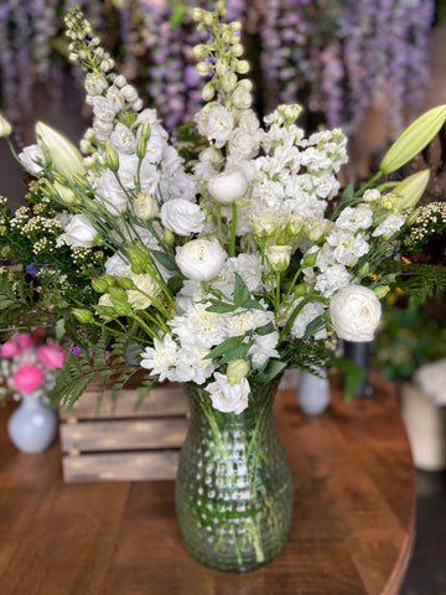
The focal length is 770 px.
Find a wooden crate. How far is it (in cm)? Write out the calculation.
Location: (124, 435)
Edges: (62, 450), (186, 419)
Size in pixels = sqrt((186 - 62)^2 + (450 - 419)^2) = 128 px
True size: about 18.7 cm
Distance = focal length * true size / size in pixels = 770 * 18.7 / 128 = 112.5 cm
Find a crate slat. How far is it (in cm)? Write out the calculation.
Location: (124, 434)
Edges: (61, 438), (186, 431)
Size in pixels = sqrt((186 - 61)^2 + (438 - 431)^2) = 125 px
True size: about 18.3 cm
Distance = focal length * true size / size in pixels = 770 * 18.3 / 125 = 112.7 cm
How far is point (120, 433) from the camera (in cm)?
113.2
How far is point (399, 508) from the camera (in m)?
1.06
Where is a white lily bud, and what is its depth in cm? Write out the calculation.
Location: (60, 151)
Edges: (37, 123), (79, 174)
Size in pixels = sqrt((79 - 37)^2 + (174 - 123)^2) = 66 px
True size: about 7.0 cm
Distance = focal length * true size / size in pixels = 770 * 7.0 / 66 = 81.7 cm
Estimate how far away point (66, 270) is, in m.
0.84
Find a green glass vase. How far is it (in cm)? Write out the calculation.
Location: (233, 484)
Edges: (236, 570), (250, 394)
Size in pixels = sqrt((250 - 236)^2 + (570 - 394)^2) = 177 px
True size: about 21.1 cm
Distance = focal length * true size / size in pixels = 770 * 21.1 / 177 = 91.8 cm
